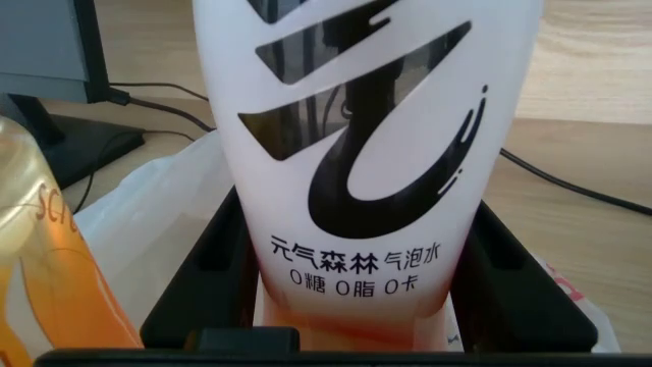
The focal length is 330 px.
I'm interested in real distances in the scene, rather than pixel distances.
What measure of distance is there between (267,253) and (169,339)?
0.027 meters

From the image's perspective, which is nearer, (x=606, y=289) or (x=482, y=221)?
(x=482, y=221)

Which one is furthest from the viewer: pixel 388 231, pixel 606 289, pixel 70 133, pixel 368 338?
pixel 70 133

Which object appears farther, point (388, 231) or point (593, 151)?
point (593, 151)

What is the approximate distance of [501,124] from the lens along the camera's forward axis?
0.063m

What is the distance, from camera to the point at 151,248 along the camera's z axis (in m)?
0.207

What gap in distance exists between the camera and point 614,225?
23.5 cm

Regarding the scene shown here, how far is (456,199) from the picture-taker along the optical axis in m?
0.068

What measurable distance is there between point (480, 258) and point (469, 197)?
0.068 feet

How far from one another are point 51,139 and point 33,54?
213mm

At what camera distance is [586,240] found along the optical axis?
0.741ft

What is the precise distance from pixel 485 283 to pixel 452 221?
0.018 m

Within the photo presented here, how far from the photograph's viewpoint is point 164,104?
1.619 feet

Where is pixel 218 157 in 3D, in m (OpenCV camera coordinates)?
(-0.069, -0.017, 0.223)

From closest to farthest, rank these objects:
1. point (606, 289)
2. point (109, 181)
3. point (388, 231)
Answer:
point (388, 231) → point (606, 289) → point (109, 181)

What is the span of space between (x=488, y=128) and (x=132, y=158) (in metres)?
0.418

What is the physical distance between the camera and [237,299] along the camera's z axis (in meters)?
0.075

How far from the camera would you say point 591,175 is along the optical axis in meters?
0.282

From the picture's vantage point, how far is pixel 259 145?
6.3cm

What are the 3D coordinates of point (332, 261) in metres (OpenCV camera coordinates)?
(0.002, 0.017, 0.074)

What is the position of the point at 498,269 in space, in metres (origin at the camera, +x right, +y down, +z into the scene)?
(0.041, 0.020, 0.078)

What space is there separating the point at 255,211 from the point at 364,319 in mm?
38

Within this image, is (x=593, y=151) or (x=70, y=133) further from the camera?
(x=70, y=133)
